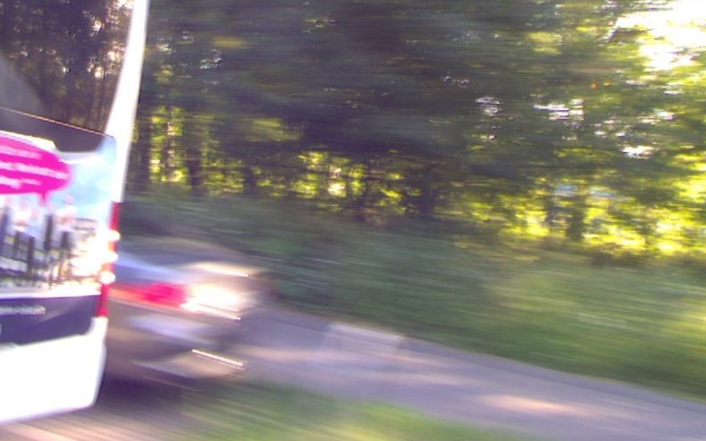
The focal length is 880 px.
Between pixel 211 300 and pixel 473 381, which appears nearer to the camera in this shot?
pixel 211 300

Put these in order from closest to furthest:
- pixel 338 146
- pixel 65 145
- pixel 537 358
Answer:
pixel 65 145
pixel 537 358
pixel 338 146

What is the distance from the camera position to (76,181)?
3.26 metres

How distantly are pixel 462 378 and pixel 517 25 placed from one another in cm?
347

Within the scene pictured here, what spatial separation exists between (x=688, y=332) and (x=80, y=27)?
7689 mm

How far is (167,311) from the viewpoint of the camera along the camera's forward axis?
411 cm

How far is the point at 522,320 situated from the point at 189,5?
22.5 feet

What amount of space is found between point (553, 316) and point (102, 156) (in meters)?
7.35

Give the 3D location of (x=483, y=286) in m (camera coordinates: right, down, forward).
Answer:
(1.40, 0.71, 10.29)

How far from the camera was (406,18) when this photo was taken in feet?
31.6

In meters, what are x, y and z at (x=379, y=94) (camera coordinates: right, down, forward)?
(0.27, -1.36, 9.98)

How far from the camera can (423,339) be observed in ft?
32.0

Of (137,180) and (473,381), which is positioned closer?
(137,180)

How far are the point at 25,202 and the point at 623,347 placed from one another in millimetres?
7568

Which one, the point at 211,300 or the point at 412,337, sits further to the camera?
the point at 412,337

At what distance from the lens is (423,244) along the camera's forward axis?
10302mm

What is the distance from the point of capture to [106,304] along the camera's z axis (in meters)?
3.55

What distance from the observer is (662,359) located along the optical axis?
9.08m

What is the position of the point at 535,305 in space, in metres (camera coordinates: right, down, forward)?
(1.97, 0.90, 10.35)

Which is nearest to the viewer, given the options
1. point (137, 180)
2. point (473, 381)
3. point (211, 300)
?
point (137, 180)

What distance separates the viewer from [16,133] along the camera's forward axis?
287 cm

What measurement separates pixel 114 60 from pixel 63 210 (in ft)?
2.06

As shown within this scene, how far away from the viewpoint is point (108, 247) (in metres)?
3.53
